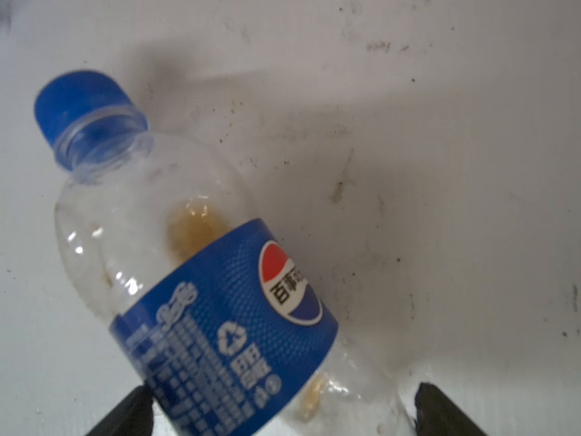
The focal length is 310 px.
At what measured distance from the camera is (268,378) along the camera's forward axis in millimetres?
75

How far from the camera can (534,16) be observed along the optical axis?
134mm

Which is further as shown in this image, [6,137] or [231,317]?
[6,137]

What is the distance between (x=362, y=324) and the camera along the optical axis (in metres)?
0.14

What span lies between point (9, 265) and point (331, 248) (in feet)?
0.50

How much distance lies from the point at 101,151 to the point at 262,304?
70 millimetres

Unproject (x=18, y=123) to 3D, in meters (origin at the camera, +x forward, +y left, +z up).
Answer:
(0.145, 0.130, 0.042)

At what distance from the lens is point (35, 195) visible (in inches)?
5.68

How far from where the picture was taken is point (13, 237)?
0.14 meters

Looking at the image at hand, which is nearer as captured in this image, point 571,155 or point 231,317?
point 231,317

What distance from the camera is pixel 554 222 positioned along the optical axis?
12.9cm

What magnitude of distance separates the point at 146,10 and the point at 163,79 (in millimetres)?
31

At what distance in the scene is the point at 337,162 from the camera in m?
0.14

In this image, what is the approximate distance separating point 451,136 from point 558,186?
0.150ft

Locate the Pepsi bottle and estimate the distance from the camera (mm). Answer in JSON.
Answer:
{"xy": [214, 312], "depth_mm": 76}

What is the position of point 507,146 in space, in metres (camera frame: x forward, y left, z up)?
(0.132, -0.089, 0.027)

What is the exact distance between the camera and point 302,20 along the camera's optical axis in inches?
5.48
